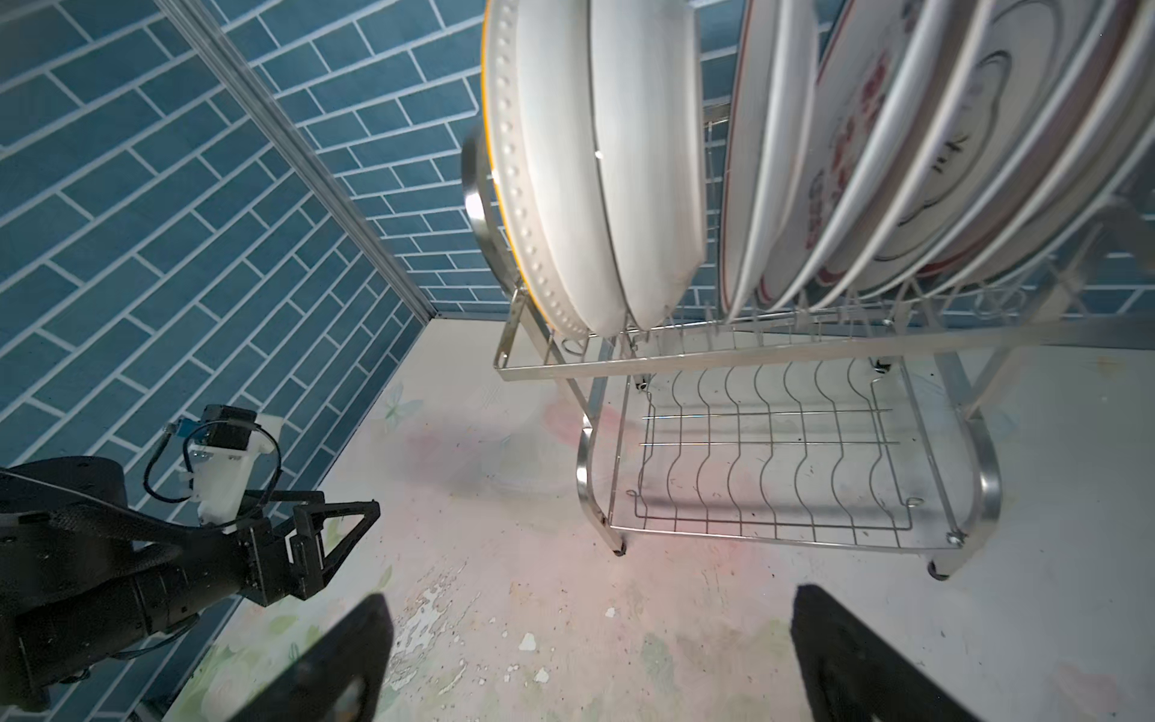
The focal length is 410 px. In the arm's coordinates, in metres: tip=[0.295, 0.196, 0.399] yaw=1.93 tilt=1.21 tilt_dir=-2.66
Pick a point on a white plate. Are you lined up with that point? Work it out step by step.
White plate: at (643, 33)
Spot straight below the gripper: (717, 720)
Gap right in the picture ≈ 0.044 m (measured parallel to the ground, though from here the point appears left of the landing spot)
Gap up in the picture ≈ 0.197 m
Picture right, in the arm's axes = (cos(yaw), sin(yaw)) = (cos(1.93), sin(1.93)) = (-0.352, 0.936)
Picture up, in the arm's axes = (-sin(yaw), cos(yaw)) = (-0.936, -0.352)
Move = gap right × picture right + gap up × picture up = 0.044 × (-0.352, 0.936) + 0.197 × (-0.936, -0.352) = (-0.200, -0.028) m
New position = tip + move = (0.295, 0.196) + (-0.200, -0.028) = (0.095, 0.168) m
Distance to move = √((-0.200)² + (-0.028)²) = 0.202 m
Lined up (within 0.02 m)? 0.202 ≥ 0.02, so no
